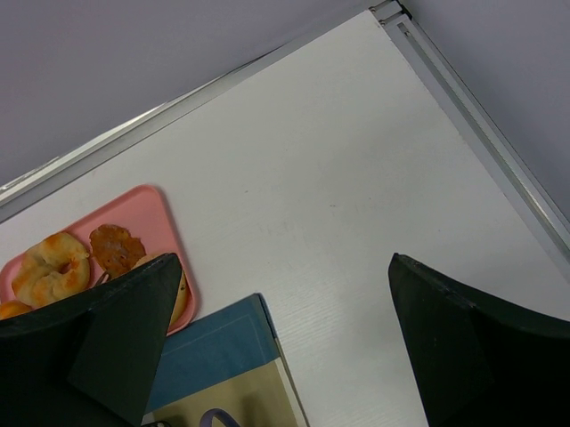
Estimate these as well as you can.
Guess how far the point at [380, 198] is from the lens. Answer in a sentence.
The depth at the point at [380, 198] is 0.437 metres.
Give the pixel coordinates of the worktop. It may not be in the frame, in which case answer "null".
[338, 178]
What's the z-distance of the point at [389, 348] from the camera? Answer in a sentence.
Along the camera's viewing axis, the point at [389, 348] is 0.390 metres out.
